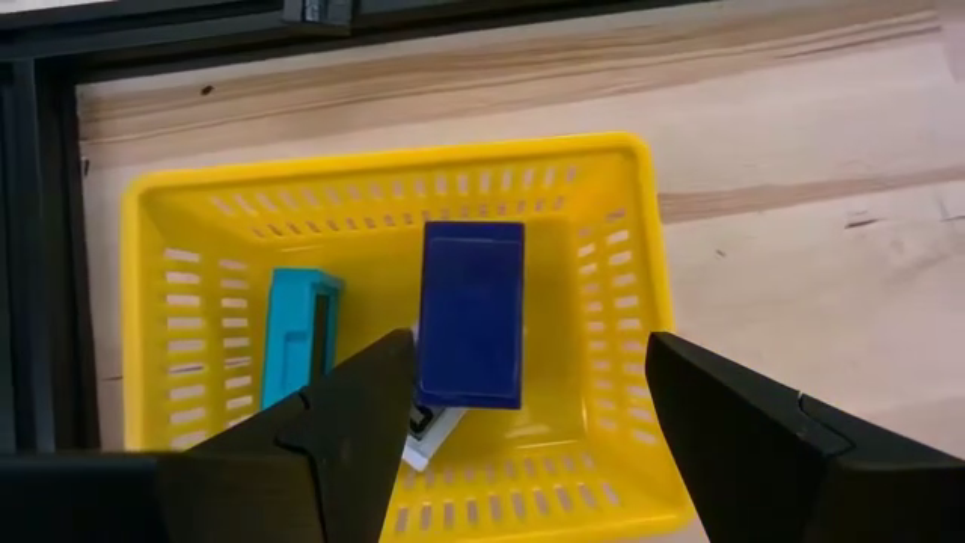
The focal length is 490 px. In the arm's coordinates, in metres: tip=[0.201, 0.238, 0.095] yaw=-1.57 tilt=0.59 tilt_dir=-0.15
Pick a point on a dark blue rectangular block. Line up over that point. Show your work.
Dark blue rectangular block: at (471, 314)
Going straight down, the gripper lands at: (506, 369)
Offset right in the picture ≈ -0.011 m
Offset up in the picture ≈ 0.017 m
Picture right, in the arm's axes = (cos(yaw), sin(yaw)) = (cos(-1.57), sin(-1.57)) = (0.001, -1.000)
Picture up, in the arm's axes = (-sin(yaw), cos(yaw)) = (1.000, 0.001)
Move = offset right × picture right + offset up × picture up = -0.011 × (0.001, -1.000) + 0.017 × (1.000, 0.001) = (0.017, 0.011) m
Target = tip + move = (0.201, 0.238) + (0.017, 0.011) = (0.218, 0.249) m
Length of the move = √(0.017² + 0.011²) = 0.02025 m
Lined up already (within 0.02 m)? 0.02025 ≥ 0.02, so no
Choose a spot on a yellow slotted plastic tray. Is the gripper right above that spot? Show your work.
Yellow slotted plastic tray: at (618, 302)
Going straight down, the gripper lands at: (506, 369)
Offset right in the picture ≈ 0.038 m
Offset up in the picture ≈ 0.022 m
Picture right, in the arm's axes = (cos(yaw), sin(yaw)) = (cos(-1.57), sin(-1.57)) = (0.001, -1.000)
Picture up, in the arm's axes = (-sin(yaw), cos(yaw)) = (1.000, 0.001)
Move = offset right × picture right + offset up × picture up = 0.038 × (0.001, -1.000) + 0.022 × (1.000, 0.001) = (0.022, -0.038) m
Target = tip + move = (0.201, 0.238) + (0.022, -0.038) = (0.223, 0.200) m
Length of the move = √(0.022² + (-0.038)²) = 0.044 m
Lined up (within 0.02 m)? 0.044 ≥ 0.02, so no
